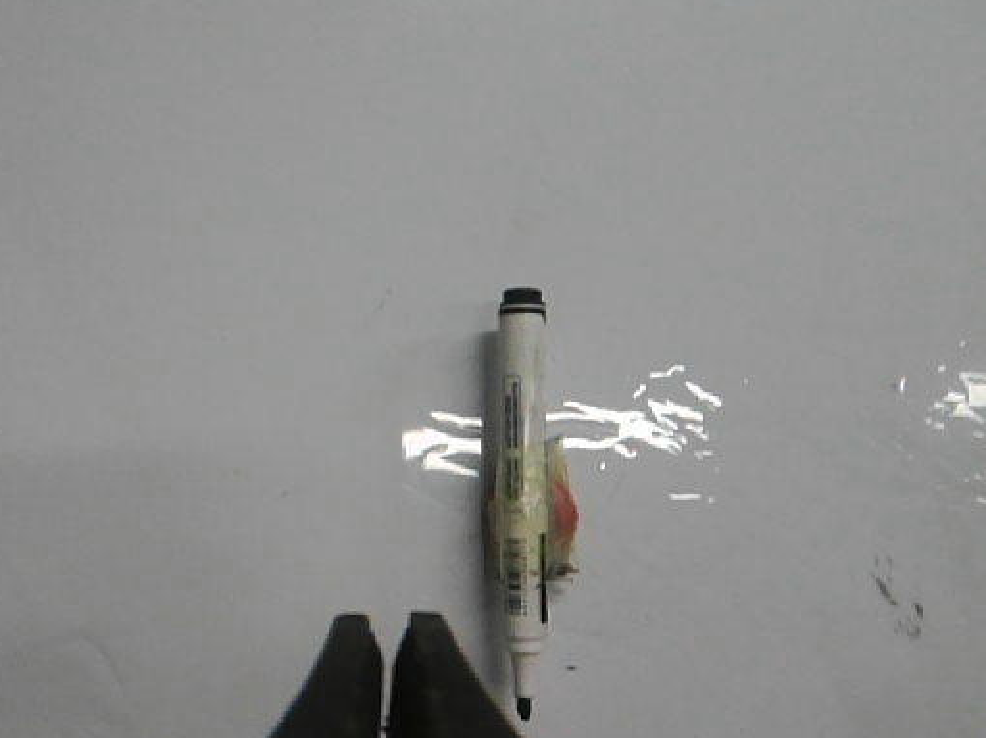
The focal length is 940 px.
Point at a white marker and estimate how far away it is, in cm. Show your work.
Position in the image: (521, 485)
Endpoints: (520, 289), (520, 717)
Size in pixels = 717 − 289 = 428 px
Physical size ≈ 13.6 cm
Depth = focal length × physical size / size in pixels = 940 × 13.6 / 428 = 29.9 cm
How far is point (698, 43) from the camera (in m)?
0.33
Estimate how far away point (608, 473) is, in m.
0.32
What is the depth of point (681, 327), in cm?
32.4
